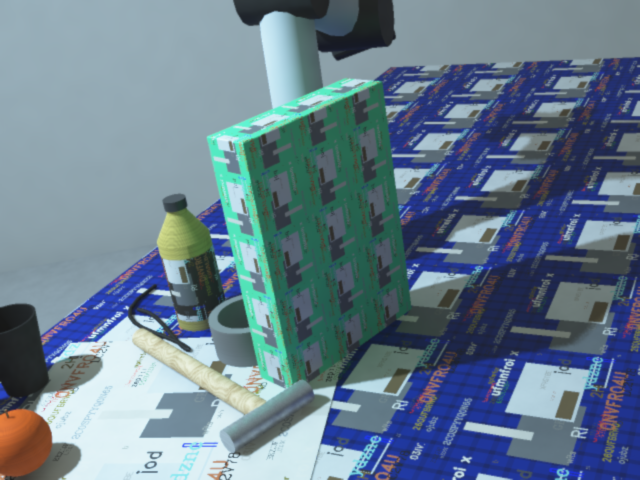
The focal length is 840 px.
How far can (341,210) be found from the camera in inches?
37.43

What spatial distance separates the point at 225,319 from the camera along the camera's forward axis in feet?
3.509

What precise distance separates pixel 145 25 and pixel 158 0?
0.369 ft

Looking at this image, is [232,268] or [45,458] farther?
[232,268]

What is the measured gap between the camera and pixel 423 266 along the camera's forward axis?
3.892 ft

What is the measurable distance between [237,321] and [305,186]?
261mm

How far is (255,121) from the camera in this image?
2.924ft

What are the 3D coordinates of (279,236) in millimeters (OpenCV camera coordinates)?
(-43, -4, 890)

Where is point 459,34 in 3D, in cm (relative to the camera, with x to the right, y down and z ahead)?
(58.0, -85.4, 350.1)

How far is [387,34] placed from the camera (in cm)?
122.0

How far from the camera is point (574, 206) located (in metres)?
1.285

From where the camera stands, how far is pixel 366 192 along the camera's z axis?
975 mm

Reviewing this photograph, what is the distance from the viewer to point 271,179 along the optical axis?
0.866m

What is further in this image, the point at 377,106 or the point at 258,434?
the point at 377,106

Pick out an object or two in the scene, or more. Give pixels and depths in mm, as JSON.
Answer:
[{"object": "hammer", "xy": [229, 392], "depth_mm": 936}]

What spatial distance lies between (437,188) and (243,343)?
561mm

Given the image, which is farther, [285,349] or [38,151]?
[38,151]

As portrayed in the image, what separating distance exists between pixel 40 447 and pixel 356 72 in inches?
111.58
